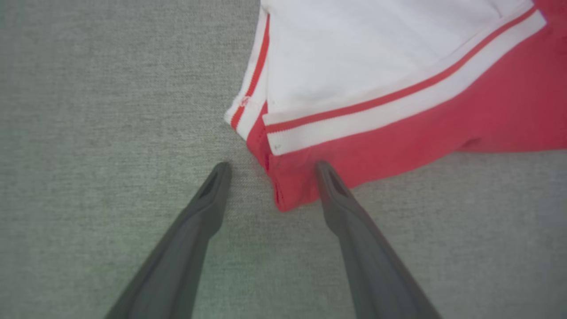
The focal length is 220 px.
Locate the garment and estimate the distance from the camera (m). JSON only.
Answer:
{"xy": [487, 115], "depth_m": 0.110}

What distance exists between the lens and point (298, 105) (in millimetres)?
109

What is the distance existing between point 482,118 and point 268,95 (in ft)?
0.366

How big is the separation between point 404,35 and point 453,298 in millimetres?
141

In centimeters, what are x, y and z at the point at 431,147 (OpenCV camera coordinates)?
(7.5, -0.2, 10.9)

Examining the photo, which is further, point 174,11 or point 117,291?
point 174,11

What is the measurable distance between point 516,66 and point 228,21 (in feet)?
0.540

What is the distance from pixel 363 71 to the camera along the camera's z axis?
11.3 centimetres

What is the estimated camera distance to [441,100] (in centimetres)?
11.1

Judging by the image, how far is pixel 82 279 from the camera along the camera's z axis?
0.097m

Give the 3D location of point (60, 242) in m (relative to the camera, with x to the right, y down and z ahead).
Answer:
(-0.107, 0.044, 0.099)

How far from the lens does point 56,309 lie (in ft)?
0.310

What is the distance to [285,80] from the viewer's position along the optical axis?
0.363 ft

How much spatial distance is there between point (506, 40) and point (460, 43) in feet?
0.095

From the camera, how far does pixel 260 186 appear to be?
0.107 metres

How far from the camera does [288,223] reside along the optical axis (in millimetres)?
106
